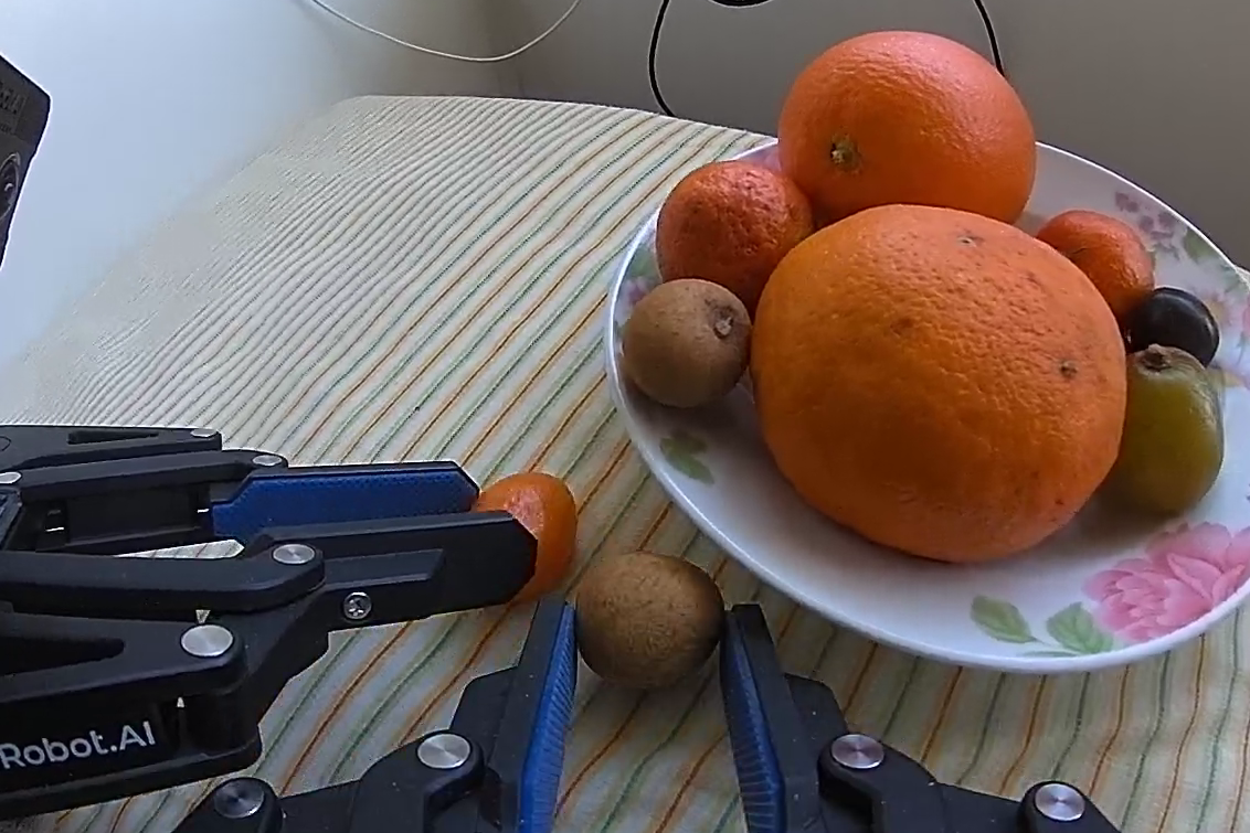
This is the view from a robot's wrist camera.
If a scanner read this picture from top to bottom, which of the small kiwi at (645, 612) or the green fruit at (1173, 438) would get scanned last?
the small kiwi
To crop this photo so the green fruit at (1173, 438) stays in but the small kiwi at (645, 612) is cut off, which side should I trim from, right or left?
left
If the column index for the small kiwi at (645, 612) were accidentally copied from the green fruit at (1173, 438), would it be too small or too large, with columns numbered left to right?
too large
With a dark bar growing down from the image's top, would the green fruit at (1173, 438) stay uncovered longer than the small kiwi at (645, 612)?
no
